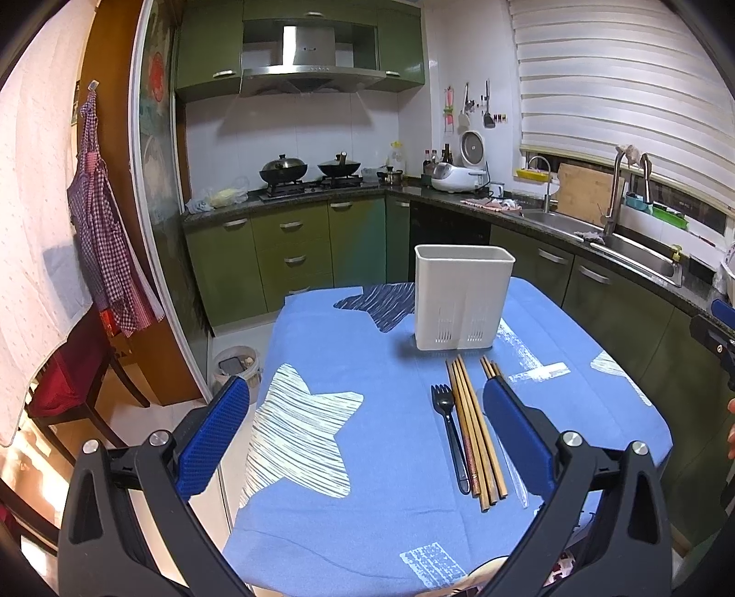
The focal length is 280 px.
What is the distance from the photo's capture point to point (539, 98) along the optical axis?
108.6 cm

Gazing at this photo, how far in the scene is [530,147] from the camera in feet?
4.238

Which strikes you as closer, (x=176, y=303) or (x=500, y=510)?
(x=500, y=510)

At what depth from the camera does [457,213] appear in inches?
48.31

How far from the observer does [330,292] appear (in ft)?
2.106

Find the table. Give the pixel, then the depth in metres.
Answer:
(391, 528), 0.204 metres

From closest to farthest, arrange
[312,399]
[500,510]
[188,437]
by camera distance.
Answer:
1. [188,437]
2. [500,510]
3. [312,399]

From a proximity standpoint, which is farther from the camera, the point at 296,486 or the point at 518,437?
the point at 296,486

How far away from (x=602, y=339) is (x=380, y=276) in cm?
155.8

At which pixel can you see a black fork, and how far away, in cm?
(453, 436), 29.6 cm

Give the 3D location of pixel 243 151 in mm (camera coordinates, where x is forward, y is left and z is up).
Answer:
(1703, 879, 1080)

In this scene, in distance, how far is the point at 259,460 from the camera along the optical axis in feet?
0.896

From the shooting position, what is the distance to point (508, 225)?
97.6 cm

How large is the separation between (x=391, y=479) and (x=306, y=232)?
5.146 ft

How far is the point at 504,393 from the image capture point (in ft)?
0.301

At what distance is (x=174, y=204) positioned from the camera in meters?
1.247

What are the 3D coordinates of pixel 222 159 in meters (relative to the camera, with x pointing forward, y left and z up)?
(1.660, 1.020, 1.012)

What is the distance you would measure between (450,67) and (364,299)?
200.4cm

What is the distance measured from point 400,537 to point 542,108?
1.894m
